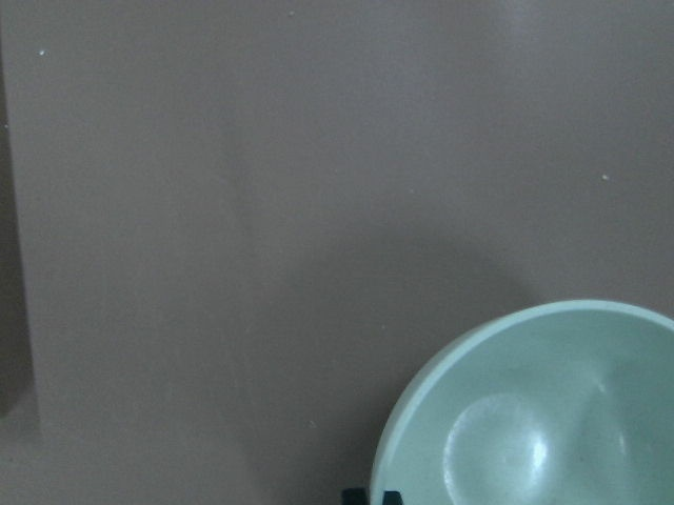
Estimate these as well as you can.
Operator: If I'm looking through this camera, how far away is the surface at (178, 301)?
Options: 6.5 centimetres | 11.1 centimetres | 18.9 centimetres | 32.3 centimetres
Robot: 18.9 centimetres
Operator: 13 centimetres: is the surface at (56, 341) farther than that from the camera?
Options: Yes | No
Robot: Yes
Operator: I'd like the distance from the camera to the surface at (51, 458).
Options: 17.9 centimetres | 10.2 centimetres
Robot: 17.9 centimetres
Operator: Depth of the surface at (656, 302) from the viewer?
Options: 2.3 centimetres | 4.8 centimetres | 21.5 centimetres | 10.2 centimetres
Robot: 21.5 centimetres
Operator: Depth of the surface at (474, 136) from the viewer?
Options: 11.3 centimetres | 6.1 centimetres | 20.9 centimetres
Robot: 20.9 centimetres
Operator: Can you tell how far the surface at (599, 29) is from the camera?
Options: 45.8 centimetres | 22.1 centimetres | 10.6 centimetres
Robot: 22.1 centimetres
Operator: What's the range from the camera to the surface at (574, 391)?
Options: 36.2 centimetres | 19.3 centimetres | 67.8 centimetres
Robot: 19.3 centimetres
